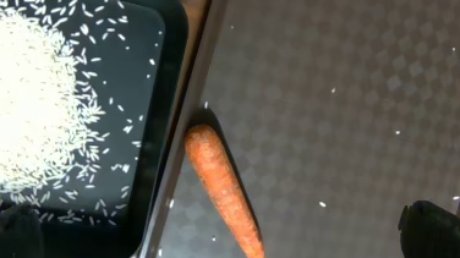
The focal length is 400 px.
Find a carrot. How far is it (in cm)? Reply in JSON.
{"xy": [206, 151], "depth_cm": 29.3}
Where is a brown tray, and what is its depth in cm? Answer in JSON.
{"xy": [344, 29], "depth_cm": 32.8}
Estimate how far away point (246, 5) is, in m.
0.306
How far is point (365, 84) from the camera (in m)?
0.338
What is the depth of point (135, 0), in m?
0.284
